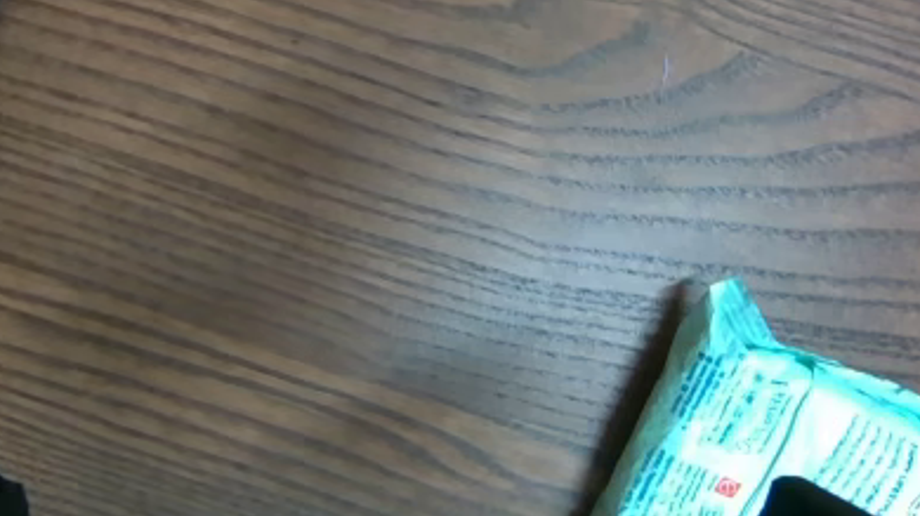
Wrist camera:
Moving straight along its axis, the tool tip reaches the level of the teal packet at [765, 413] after seven centimetres.
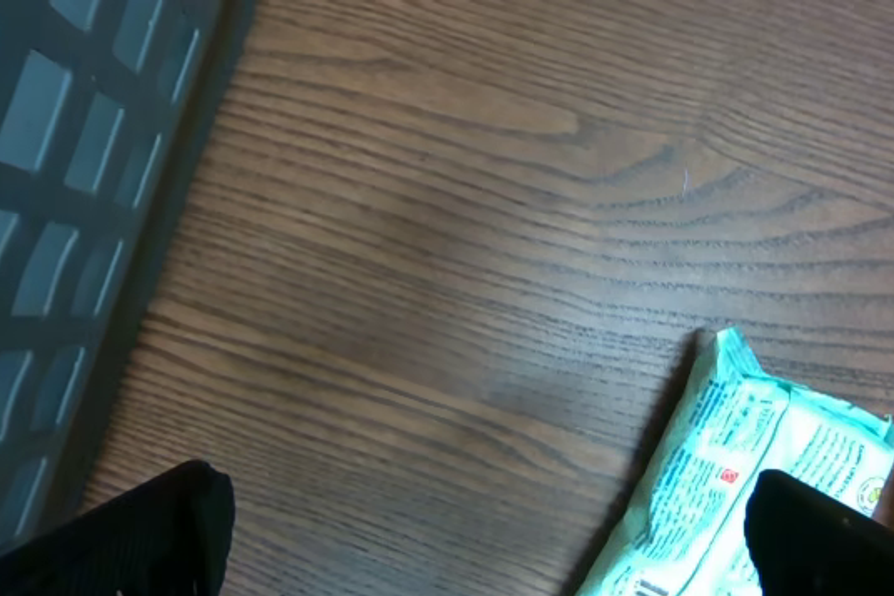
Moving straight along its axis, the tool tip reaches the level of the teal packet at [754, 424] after seven centimetres.
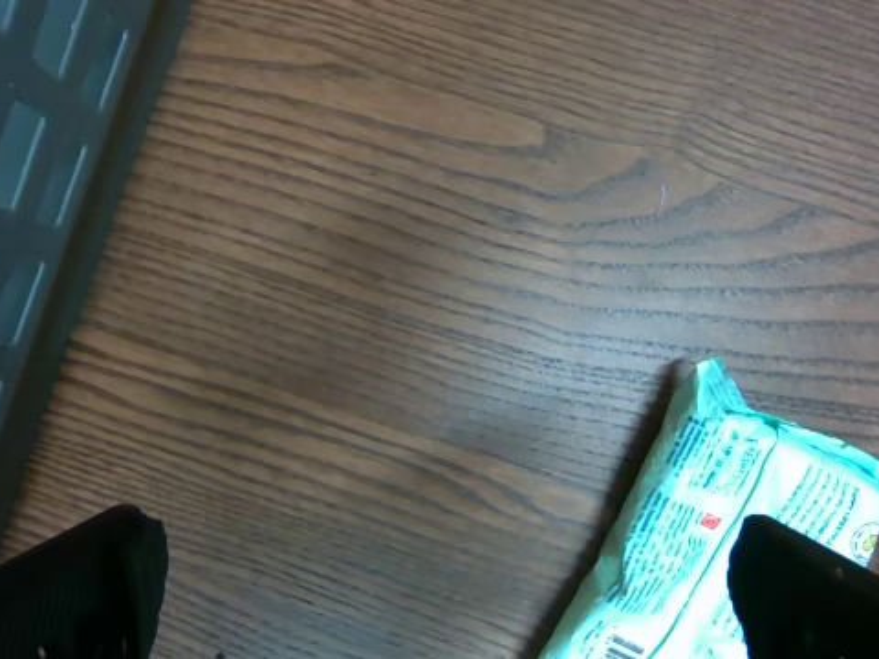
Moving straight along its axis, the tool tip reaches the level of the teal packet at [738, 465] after seven centimetres.
